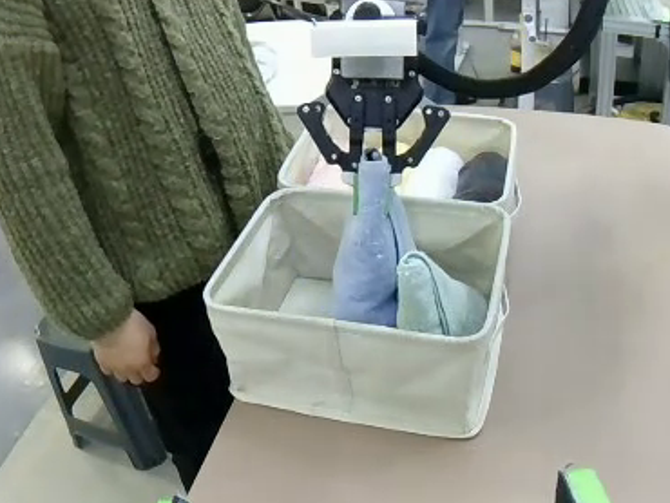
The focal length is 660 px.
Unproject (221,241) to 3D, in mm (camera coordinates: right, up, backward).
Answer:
(-141, 14, -814)

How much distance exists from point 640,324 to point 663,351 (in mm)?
48

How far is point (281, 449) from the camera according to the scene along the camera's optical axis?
0.64m

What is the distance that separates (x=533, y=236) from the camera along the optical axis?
0.88 meters

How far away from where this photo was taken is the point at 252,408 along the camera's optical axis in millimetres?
688

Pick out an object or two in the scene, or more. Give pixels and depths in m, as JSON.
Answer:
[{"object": "dark grey roll", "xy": [482, 176], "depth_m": 0.839}, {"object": "green knitted sweater", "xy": [76, 73], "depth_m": 0.634}]

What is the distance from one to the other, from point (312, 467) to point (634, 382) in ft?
1.20

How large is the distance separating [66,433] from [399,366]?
1530 mm

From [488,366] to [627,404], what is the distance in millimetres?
168

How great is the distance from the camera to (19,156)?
1.913 feet

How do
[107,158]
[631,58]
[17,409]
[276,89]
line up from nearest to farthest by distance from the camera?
[107,158]
[276,89]
[17,409]
[631,58]

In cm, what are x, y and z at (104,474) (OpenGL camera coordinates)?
(-63.5, -60.8, -165.6)

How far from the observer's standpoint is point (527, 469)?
596mm

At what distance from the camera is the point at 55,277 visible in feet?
2.10

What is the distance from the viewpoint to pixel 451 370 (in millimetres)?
574

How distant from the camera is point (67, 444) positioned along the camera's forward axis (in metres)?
1.75

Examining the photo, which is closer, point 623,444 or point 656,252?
point 623,444

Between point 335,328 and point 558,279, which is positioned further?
point 558,279
